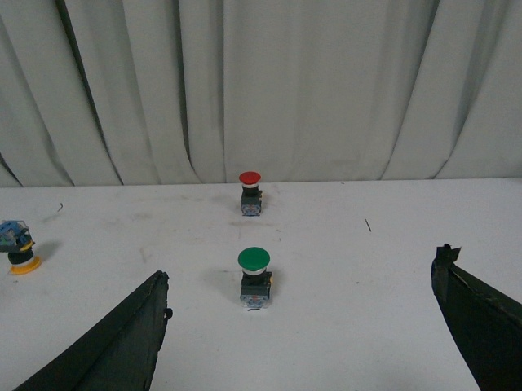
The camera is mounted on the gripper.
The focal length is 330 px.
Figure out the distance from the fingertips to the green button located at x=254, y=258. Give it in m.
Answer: ~0.289m
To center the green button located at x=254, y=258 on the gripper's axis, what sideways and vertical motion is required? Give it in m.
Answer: 0.016m to the left and 0.184m down
